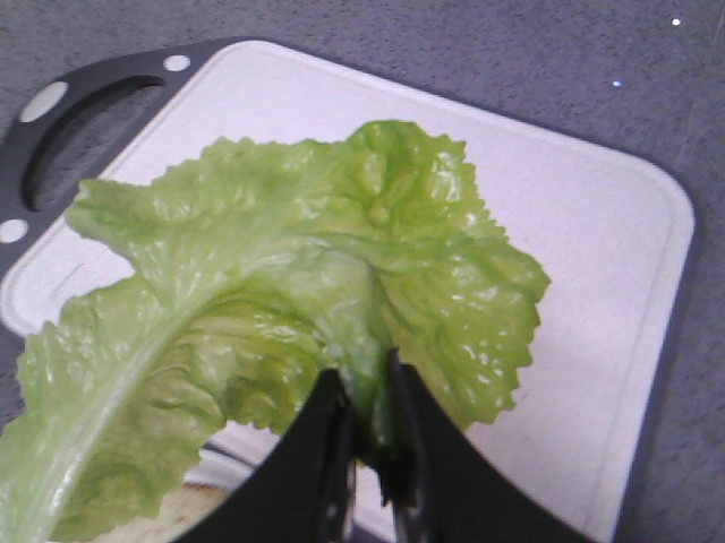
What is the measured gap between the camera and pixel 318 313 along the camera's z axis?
0.120 meters

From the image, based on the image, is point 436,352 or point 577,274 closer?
point 436,352

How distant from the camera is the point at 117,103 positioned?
35.9cm

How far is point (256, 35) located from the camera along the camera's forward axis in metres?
0.391

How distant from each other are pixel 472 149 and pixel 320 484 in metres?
0.270

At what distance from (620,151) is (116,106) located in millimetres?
306

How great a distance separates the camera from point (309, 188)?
0.143 m

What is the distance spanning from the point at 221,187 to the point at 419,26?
0.949ft

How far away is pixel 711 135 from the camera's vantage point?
0.323 metres

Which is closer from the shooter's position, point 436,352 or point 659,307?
point 436,352

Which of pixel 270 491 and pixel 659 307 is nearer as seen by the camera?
pixel 270 491

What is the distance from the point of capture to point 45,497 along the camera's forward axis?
12.0 centimetres

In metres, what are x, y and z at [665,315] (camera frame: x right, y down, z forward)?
(0.140, 0.026, 0.258)

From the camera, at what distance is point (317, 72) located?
1.175 ft

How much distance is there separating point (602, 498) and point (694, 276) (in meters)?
0.123

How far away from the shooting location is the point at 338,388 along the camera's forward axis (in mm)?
101

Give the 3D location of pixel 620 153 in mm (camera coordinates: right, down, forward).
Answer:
(144, -58, 310)
